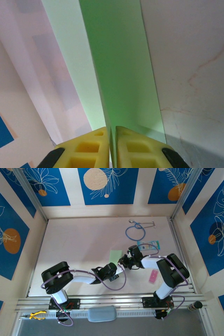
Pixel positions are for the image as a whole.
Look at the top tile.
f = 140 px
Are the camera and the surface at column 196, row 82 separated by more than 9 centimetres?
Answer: No
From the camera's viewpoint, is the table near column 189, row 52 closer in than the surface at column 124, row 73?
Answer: Yes
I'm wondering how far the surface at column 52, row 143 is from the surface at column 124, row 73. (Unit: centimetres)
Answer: 73.8 centimetres
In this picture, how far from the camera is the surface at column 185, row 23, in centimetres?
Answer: 5.1 centimetres
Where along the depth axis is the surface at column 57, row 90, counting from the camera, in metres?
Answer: 0.225 metres
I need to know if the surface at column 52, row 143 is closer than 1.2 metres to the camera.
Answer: Yes
